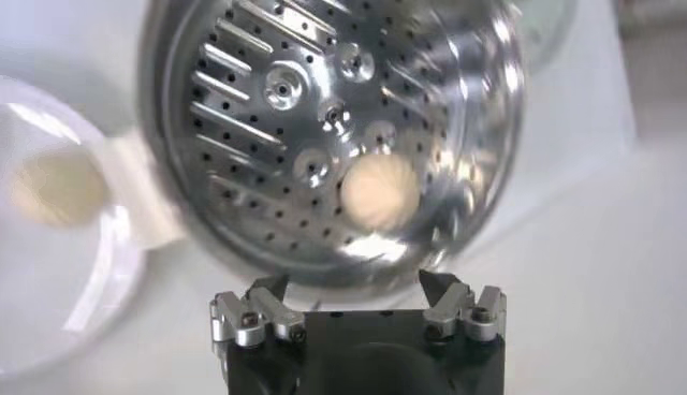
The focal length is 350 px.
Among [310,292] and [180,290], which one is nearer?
[310,292]

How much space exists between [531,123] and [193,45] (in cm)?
52.6

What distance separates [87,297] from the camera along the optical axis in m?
0.407

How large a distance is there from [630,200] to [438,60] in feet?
1.970

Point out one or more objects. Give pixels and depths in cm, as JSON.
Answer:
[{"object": "steamer", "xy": [268, 150], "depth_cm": 31.2}]

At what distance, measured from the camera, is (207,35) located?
0.281 meters

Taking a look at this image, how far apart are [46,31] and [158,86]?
23.0cm

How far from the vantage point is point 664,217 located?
28.69 inches

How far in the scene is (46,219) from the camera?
0.387 m

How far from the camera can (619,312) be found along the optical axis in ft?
2.402

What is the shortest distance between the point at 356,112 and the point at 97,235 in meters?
0.329

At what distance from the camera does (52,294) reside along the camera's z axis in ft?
1.309

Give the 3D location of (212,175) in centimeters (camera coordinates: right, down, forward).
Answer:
(-11.4, -2.4, 30.0)

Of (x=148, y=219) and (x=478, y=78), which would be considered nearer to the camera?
(x=148, y=219)

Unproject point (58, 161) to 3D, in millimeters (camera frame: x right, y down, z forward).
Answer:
(-310, -46, 378)

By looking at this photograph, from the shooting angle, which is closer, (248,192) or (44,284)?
(248,192)

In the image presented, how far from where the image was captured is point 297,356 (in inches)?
5.10

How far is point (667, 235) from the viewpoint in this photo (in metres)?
0.740
